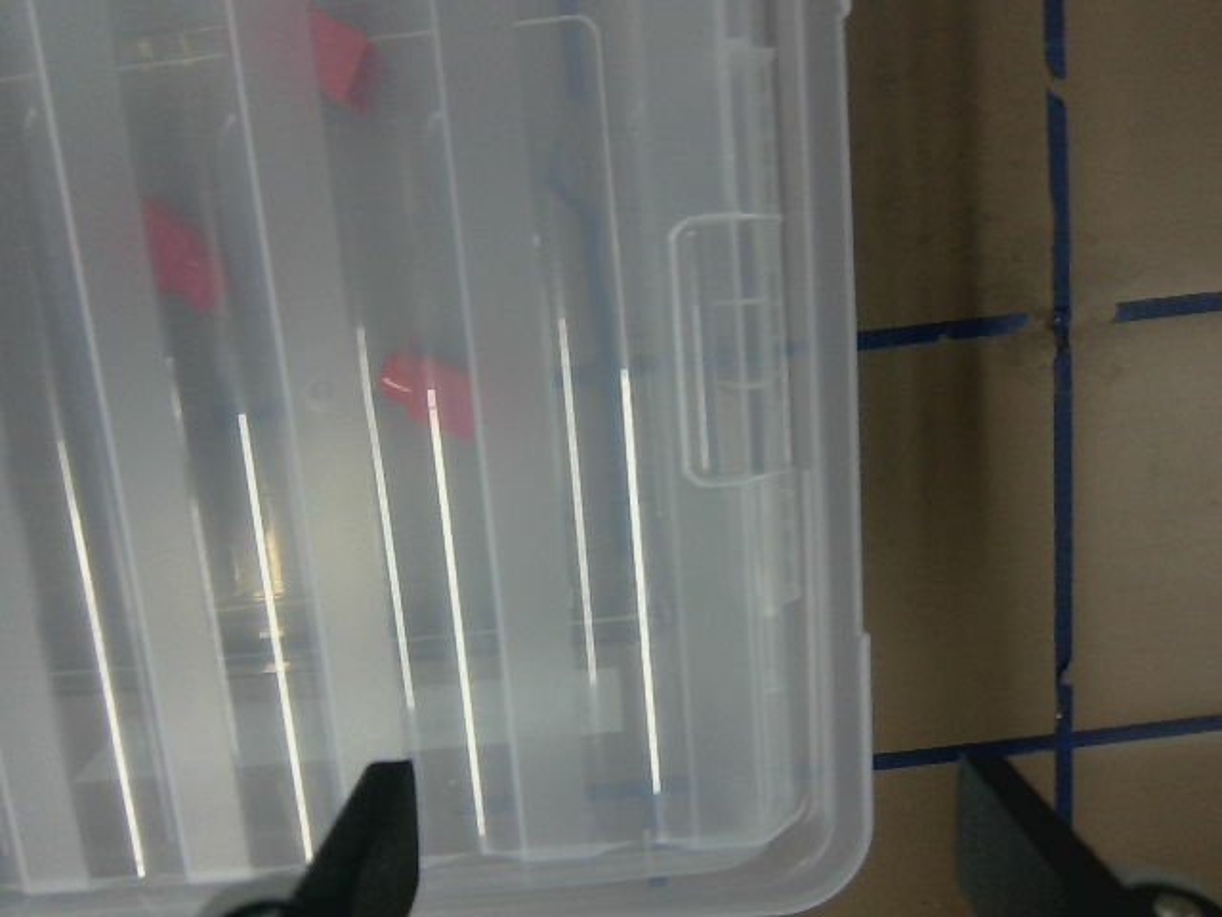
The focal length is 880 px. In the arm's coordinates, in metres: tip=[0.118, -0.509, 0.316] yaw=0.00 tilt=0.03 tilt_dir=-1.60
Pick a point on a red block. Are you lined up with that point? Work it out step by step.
Red block: at (188, 272)
Where the gripper would land: (640, 495)
Offset right in the image: about -0.166 m
Offset up in the image: about 0.108 m
Image right, in the arm's axes = (cos(yaw), sin(yaw)) = (cos(0.00), sin(0.00)) = (1.000, 0.000)
Image up, in the arm's axes = (-sin(yaw), cos(yaw)) = (0.000, 1.000)
Move = offset right * image right + offset up * image up = -0.166 * (1.000, 0.000) + 0.108 * (0.000, 1.000) = (-0.166, 0.108) m
Target = tip + move = (0.118, -0.509) + (-0.166, 0.108) = (-0.048, -0.401) m
Distance to move = sqrt((-0.166)^2 + 0.108^2) = 0.198 m
Lined up (within 0.02 m)? 0.198 >= 0.02, so no
